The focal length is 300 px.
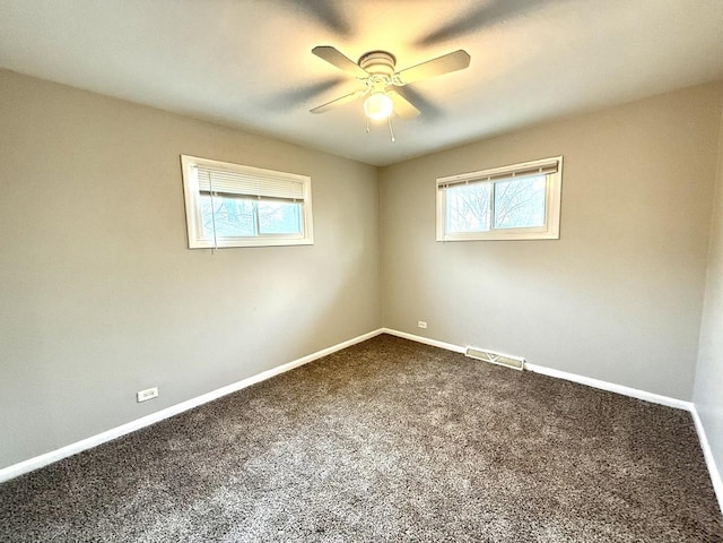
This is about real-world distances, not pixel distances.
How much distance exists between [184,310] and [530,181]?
11.0 feet

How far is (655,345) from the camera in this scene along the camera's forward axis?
92.3 inches

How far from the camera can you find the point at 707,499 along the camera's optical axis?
149cm

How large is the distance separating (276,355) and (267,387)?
353 millimetres

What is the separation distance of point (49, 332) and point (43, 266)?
41cm

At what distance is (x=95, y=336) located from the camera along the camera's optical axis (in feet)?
6.66

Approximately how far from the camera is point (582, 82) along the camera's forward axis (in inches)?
78.0

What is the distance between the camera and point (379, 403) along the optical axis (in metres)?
2.49

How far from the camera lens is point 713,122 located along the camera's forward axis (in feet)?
6.65

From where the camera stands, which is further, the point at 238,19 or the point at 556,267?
the point at 556,267

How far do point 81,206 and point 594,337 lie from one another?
4068mm

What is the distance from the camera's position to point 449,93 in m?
2.09

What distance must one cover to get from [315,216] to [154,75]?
1817 mm

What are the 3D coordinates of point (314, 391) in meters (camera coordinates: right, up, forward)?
(-0.43, -1.10, 2.71)

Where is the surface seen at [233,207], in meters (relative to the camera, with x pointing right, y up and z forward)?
(-1.17, 0.58, 2.71)

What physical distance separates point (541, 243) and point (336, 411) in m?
2.42

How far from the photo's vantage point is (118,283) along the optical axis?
2.10m

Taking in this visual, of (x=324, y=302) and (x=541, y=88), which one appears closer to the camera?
(x=541, y=88)

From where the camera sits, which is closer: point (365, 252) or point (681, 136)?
point (681, 136)

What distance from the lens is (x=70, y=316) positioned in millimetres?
1933

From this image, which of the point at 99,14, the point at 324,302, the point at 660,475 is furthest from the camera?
the point at 324,302

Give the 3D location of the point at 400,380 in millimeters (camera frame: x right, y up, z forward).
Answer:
(377, -1055, 2871)

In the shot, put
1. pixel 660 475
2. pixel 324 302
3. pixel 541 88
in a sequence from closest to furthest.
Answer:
pixel 660 475
pixel 541 88
pixel 324 302
